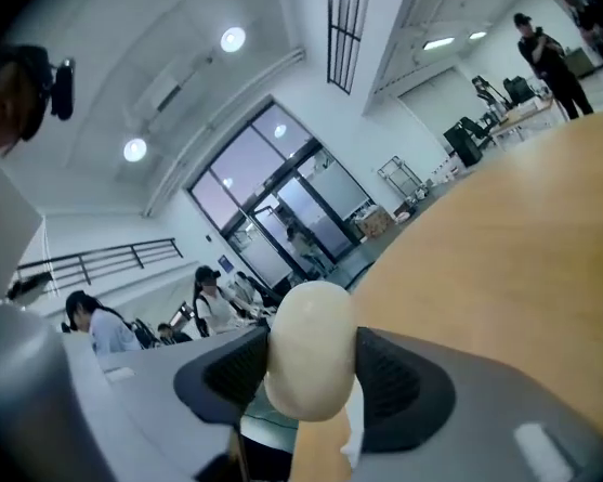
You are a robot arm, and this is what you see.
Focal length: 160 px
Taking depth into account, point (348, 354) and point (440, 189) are 359 centimeters apart.
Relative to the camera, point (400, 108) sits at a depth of 275 centimeters.
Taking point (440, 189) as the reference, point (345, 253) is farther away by 126 centimeters.
